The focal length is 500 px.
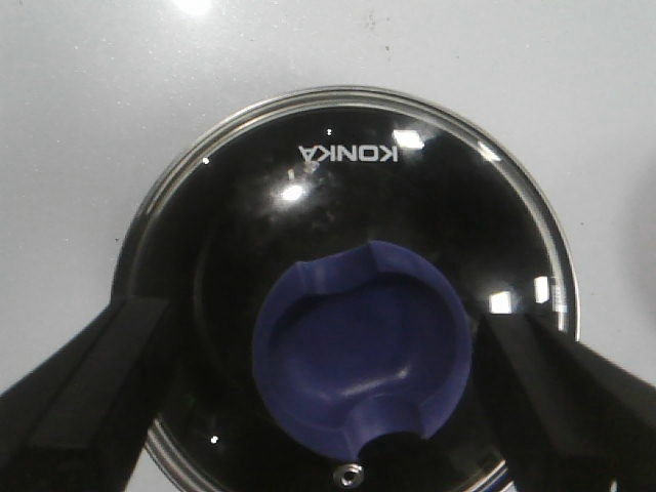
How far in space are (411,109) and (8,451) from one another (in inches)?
6.25

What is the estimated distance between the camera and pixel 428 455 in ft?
0.592

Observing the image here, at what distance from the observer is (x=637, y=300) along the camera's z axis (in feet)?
0.930

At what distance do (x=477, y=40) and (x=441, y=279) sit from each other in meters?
0.190

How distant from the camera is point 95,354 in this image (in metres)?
0.084

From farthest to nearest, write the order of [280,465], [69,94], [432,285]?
[69,94] > [280,465] > [432,285]

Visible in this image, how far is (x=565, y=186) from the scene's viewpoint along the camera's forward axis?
283mm

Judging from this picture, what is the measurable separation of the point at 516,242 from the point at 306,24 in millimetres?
169

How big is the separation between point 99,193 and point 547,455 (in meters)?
0.258

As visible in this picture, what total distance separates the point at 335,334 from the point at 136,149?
0.603ft

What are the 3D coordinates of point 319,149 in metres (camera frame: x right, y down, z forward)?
(-0.003, -0.027, 0.181)

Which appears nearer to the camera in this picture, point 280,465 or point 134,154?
point 280,465

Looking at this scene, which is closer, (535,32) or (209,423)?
(209,423)

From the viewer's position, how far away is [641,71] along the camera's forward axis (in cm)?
28.6

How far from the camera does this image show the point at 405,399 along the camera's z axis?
141 millimetres

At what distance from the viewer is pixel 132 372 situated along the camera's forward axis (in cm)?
8.2

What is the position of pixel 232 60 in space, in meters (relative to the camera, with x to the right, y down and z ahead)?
(-0.053, -0.089, 0.277)

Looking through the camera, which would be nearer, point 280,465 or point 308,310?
point 308,310

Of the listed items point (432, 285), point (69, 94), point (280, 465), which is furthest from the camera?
point (69, 94)

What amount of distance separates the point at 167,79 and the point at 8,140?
0.298ft

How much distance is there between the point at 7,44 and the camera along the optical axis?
27.3cm

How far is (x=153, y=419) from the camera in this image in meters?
0.094

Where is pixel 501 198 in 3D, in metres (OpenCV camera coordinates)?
(0.064, -0.009, 0.186)
